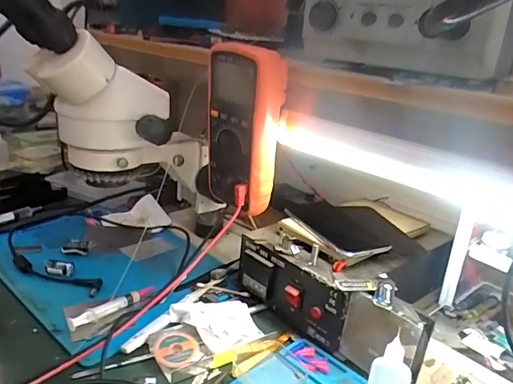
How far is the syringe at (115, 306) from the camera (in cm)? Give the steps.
Endpoints: (68, 325), (153, 288)
Real span ≈ 11.0 cm
Span in the image = sqrt((153 - 68)^2 + (325 - 288)^2) = 93 px
Focal length ≈ 450 px
Depth = focal length * real span / span in the image = 450 * 11.0 / 93 = 53.2 cm
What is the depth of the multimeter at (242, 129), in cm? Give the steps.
Endpoints: (259, 46), (249, 216)
Real span ≈ 18.8 cm
Span in the image = sqrt((259 - 249)^2 + (216 - 46)^2) = 170 px
Depth = focal length * real span / span in the image = 450 * 18.8 / 170 = 49.8 cm
